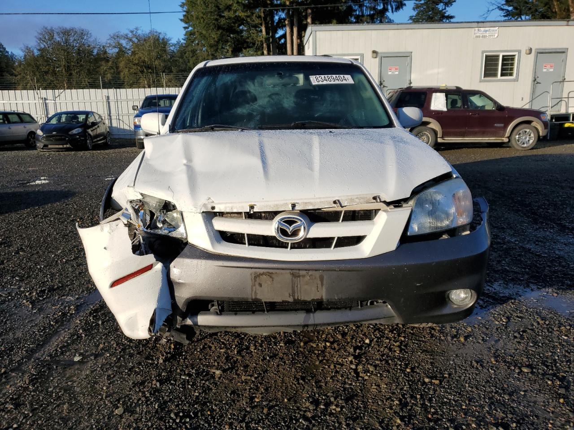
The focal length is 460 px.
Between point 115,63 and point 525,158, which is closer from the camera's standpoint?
point 525,158

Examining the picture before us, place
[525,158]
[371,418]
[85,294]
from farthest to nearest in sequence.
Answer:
[525,158] → [85,294] → [371,418]

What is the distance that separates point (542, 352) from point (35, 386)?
2.70m

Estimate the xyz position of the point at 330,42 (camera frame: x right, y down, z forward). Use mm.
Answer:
(1555, -6148, 16266)

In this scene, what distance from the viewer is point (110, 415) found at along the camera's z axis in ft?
6.86

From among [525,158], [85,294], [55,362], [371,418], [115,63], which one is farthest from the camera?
[115,63]

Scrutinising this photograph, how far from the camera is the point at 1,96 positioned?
21.9 m

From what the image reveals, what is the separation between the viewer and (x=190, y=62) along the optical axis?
43594 millimetres

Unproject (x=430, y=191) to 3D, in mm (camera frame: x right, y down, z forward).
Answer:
(721, -118, 2295)

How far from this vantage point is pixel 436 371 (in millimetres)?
2396

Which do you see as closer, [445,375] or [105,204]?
[445,375]

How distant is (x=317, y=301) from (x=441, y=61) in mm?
16643

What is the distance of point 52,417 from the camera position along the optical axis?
6.82 ft

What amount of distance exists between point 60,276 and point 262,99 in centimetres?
224

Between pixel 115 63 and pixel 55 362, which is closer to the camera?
pixel 55 362

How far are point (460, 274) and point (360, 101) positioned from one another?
1792 mm

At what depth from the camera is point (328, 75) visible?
3.66m

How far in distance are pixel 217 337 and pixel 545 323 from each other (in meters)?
2.06

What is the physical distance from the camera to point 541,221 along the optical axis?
5.21 m

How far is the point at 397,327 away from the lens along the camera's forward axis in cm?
288

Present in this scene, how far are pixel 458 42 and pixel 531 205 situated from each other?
41.4 feet

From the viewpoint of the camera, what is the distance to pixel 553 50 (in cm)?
1702

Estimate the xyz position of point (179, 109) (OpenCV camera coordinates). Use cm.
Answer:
(-81, -80, 344)
